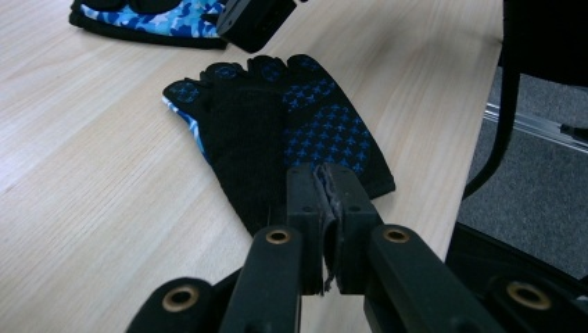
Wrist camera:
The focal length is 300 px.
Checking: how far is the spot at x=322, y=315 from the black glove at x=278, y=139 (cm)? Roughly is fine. 8 cm
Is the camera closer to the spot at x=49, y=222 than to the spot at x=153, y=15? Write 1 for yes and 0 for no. 1
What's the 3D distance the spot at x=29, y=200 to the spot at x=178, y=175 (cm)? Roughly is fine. 7 cm
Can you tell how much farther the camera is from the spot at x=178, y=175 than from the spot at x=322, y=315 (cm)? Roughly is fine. 3 cm
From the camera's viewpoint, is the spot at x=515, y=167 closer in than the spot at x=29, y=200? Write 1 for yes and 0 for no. 0
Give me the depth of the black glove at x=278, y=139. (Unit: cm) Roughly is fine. 14 cm
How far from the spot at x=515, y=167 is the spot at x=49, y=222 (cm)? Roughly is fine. 123 cm
